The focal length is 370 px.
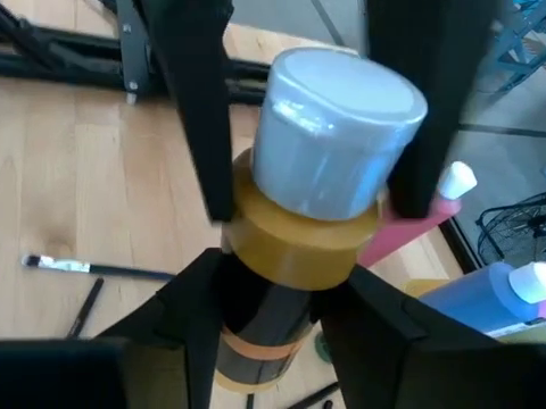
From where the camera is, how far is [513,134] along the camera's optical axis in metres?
2.934

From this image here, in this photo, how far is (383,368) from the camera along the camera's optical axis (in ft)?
0.223

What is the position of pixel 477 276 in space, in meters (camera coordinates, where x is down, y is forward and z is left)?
(0.061, 0.330, -0.172)

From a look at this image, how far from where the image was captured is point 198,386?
7.1 centimetres

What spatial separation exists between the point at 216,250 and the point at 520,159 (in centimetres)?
318.2

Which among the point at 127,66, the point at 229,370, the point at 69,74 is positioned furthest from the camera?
the point at 127,66

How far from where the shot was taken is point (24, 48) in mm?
349

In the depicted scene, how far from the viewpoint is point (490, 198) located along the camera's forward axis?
2.306 m

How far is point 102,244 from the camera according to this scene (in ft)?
1.068

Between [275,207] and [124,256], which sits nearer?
[275,207]

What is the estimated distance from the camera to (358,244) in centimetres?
7.4

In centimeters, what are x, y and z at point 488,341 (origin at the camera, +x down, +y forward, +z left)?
(2.1, 6.1, -3.3)

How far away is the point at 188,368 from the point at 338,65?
6.0 centimetres

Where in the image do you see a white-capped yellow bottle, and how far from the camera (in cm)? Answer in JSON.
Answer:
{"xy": [303, 228], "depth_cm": 7.0}

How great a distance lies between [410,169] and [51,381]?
0.068 metres

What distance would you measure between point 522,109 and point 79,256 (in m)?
3.805

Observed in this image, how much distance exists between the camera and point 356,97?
0.062 metres

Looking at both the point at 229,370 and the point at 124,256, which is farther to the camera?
the point at 124,256
